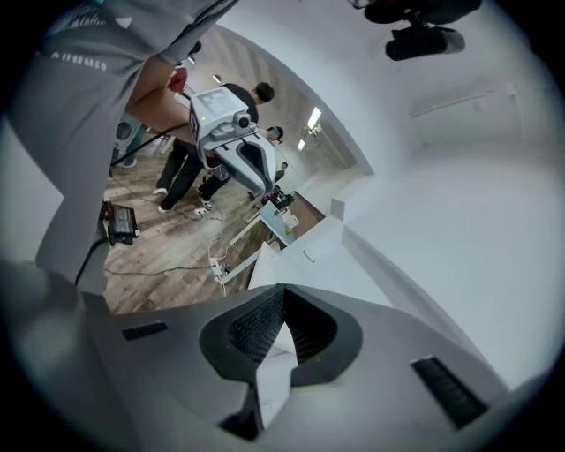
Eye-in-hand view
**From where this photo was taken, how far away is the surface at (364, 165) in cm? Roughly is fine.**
It's 132 cm away.

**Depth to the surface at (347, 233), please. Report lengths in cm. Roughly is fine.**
It's about 134 cm away.

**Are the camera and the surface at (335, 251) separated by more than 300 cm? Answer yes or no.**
No

